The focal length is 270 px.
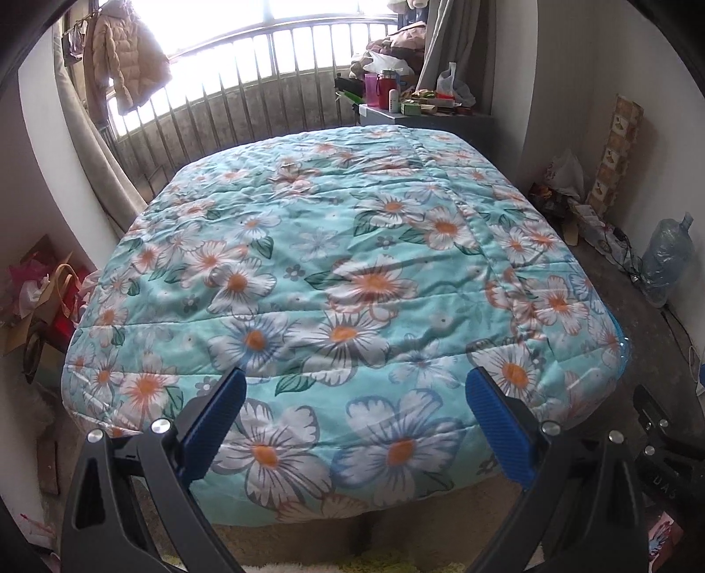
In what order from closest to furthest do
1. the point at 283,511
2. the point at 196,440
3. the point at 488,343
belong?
the point at 196,440, the point at 283,511, the point at 488,343

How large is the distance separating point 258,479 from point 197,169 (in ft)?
1.805

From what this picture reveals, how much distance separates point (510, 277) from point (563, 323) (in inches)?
2.61

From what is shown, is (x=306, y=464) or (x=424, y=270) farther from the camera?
(x=424, y=270)

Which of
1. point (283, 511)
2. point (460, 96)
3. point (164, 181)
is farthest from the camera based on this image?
point (164, 181)

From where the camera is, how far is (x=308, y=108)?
1834 mm

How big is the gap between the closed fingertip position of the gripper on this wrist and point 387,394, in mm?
40

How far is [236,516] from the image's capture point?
112 mm

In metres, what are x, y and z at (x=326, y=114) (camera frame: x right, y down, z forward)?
(-0.224, -1.546, 1.918)

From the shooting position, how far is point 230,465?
0.414 feet

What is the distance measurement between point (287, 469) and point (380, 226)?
0.725 ft

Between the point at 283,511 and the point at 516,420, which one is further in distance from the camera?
the point at 283,511

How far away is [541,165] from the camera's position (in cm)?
105.9

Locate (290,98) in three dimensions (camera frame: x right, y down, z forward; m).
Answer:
(-0.507, -1.608, 1.723)

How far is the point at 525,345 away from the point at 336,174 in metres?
0.309

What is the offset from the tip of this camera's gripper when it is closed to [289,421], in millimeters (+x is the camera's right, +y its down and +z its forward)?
(-37, 39, 15)

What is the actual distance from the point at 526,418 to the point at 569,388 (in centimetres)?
13.7

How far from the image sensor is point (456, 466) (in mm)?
128

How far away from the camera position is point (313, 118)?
1916mm

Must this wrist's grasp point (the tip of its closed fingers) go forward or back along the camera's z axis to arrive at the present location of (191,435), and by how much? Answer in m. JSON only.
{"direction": "back", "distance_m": 0.067}

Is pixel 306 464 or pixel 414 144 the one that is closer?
pixel 306 464

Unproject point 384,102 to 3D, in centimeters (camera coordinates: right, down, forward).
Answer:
(13.5, -84.1, 94.4)

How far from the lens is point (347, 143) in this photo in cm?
42.2

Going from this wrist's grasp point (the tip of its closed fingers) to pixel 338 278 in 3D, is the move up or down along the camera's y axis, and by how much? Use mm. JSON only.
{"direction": "up", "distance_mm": 50}

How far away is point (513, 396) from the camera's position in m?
0.147

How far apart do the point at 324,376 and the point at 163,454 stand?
4.78 inches

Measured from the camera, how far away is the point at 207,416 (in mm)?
75
